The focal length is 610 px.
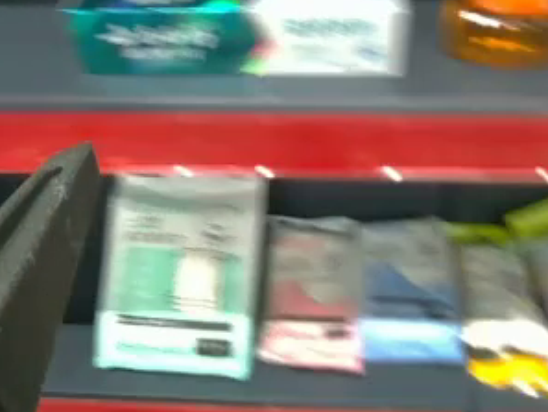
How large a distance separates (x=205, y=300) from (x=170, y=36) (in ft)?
1.280

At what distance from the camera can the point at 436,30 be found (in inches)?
16.86

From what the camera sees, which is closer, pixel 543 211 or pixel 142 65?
pixel 142 65

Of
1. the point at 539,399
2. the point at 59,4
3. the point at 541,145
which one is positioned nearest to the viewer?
the point at 541,145

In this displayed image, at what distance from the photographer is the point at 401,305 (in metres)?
0.717

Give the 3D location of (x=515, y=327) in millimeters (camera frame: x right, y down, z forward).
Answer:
(275, 138, 698)

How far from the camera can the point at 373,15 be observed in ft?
1.188

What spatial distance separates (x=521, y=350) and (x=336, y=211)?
28.2 cm

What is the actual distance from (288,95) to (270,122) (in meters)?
0.024

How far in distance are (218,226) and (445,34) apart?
37.3 cm

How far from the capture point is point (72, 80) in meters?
0.401

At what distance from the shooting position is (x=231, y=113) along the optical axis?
0.367m

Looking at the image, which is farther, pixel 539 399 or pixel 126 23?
pixel 539 399

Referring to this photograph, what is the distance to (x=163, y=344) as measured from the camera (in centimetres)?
70.5

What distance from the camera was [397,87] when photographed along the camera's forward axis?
1.235 ft

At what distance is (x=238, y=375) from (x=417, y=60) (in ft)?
1.427

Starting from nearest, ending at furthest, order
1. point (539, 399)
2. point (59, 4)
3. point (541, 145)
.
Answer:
point (541, 145) → point (59, 4) → point (539, 399)

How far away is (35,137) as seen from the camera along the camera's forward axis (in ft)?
1.246

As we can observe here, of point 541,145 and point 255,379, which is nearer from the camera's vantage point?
point 541,145

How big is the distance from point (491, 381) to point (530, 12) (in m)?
0.464

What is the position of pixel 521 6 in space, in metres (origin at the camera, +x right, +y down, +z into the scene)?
(0.150, -0.121, 0.363)

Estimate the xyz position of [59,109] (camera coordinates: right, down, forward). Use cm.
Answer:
(-13.2, -5.9, 37.6)

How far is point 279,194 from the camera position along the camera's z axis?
0.816 metres
